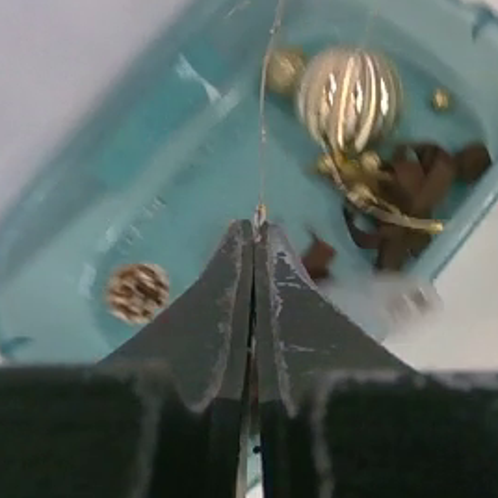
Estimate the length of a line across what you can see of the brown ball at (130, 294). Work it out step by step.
True span ≈ 4.4 cm
Opposite edges: (104, 294), (168, 294)
Apparent span = 168 - 104 = 64 px
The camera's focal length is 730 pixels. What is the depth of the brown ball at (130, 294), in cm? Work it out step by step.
Depth = focal length · true span / apparent span = 730 · 4.4 / 64 = 50.2 cm
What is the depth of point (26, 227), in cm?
51.5
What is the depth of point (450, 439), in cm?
3.2
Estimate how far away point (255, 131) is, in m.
0.561
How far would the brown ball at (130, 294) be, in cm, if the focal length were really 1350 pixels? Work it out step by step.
Depth = focal length · true span / apparent span = 1350 · 4.4 / 64 = 92.8 cm
